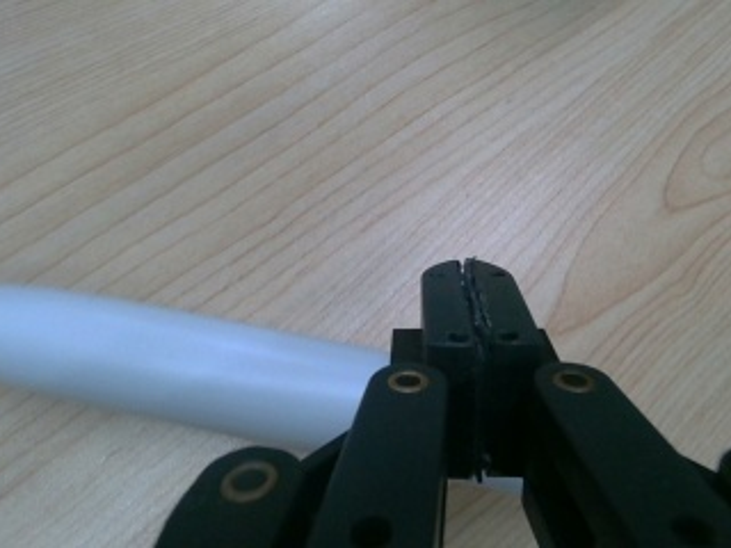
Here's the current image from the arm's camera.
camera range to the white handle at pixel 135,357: 12.0 centimeters
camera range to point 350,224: 14.3 centimeters
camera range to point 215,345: 12.2 centimeters
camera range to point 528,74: 16.2 centimeters
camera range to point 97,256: 14.2 centimeters
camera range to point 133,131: 15.6 centimeters
